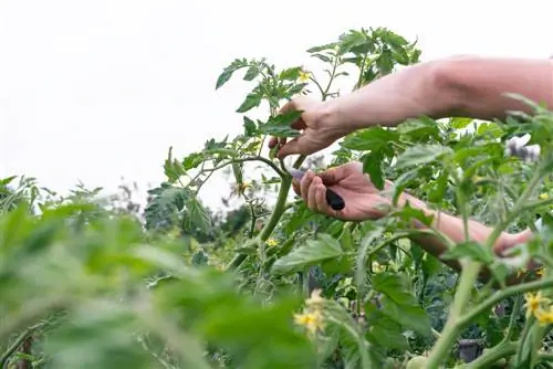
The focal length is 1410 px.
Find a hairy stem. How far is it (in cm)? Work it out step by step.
Location: (272, 219)
Edges: (233, 270), (304, 156)
Span in the image = √((304 - 233)² + (270 - 156)²) = 134 px
True span ≈ 17.9 cm
Distance = focal length · true span / span in the image = 1410 · 17.9 / 134 = 188.4 cm
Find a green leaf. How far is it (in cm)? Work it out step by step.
Location: (309, 254)
Edges: (272, 270), (338, 242)
Span in the image = √((338 - 272)² + (270 - 242)²) = 72 px
True span ≈ 7.1 cm
Distance = focal length · true span / span in the image = 1410 · 7.1 / 72 = 139.0 cm
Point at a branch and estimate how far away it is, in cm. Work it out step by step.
Location: (250, 159)
Edges: (204, 169), (288, 176)
Span in the image = √((288 - 204)² + (176 - 169)²) = 84 px
True span ≈ 10.8 cm
Distance = focal length · true span / span in the image = 1410 · 10.8 / 84 = 181.3 cm
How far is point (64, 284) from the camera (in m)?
0.882
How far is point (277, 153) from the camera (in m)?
1.815
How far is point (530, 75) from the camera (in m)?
1.507
